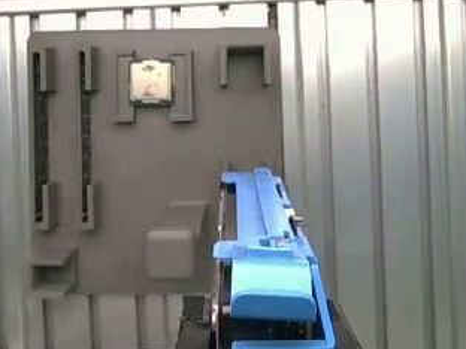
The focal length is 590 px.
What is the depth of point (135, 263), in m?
0.48
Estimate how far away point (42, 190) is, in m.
0.47
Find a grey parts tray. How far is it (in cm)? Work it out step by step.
Location: (144, 115)
Edges: (32, 164), (280, 159)
Size in the image = √((280 - 32)² + (164 - 159)²) = 248 px
True size ≈ 19.8 cm
Depth = focal length · true size / size in the image = 590 · 19.8 / 248 = 47.1 cm
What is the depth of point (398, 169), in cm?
48.5
